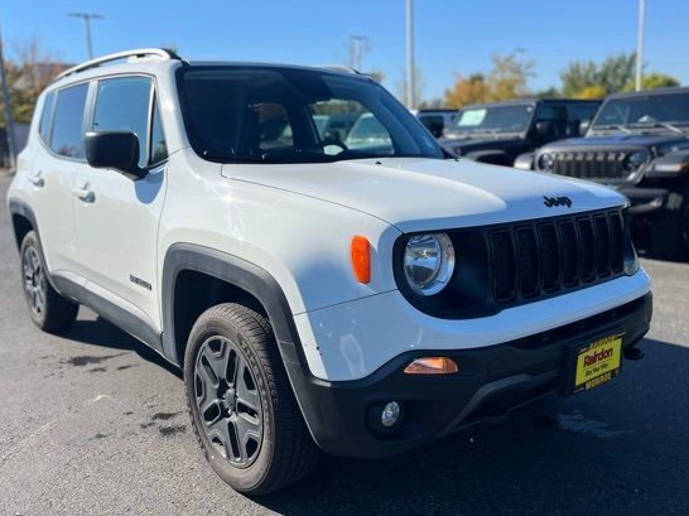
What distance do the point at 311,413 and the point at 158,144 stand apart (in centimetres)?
172

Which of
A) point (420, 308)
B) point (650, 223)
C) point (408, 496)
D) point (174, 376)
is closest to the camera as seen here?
point (420, 308)

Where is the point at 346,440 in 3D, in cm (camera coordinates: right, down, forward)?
(1, 66, 245)

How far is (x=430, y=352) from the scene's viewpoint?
93.5 inches

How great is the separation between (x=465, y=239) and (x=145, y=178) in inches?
68.0

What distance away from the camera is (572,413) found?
12.5ft

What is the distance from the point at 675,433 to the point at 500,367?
1.64 meters

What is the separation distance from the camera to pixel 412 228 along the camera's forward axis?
7.96 ft

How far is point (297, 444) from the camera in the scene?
268cm

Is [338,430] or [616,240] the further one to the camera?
[616,240]

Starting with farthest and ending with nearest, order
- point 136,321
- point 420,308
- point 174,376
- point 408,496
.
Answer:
point 174,376, point 136,321, point 408,496, point 420,308

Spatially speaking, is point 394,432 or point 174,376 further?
point 174,376

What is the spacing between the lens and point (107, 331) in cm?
547

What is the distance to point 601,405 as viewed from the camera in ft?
12.8

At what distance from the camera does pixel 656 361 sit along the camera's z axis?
4.56m

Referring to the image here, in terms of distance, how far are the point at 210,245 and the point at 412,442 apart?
45.9 inches

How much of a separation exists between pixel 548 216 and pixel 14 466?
2762 millimetres

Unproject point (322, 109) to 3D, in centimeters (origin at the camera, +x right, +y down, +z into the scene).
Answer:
(-14, -93, 426)

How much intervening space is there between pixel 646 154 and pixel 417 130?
4.32 m

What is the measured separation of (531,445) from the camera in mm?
3431

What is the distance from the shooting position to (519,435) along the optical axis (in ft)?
11.6

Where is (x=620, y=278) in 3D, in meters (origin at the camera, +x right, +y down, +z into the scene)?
(1.27, 0.09, 3.20)

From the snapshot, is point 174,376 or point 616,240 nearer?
point 616,240
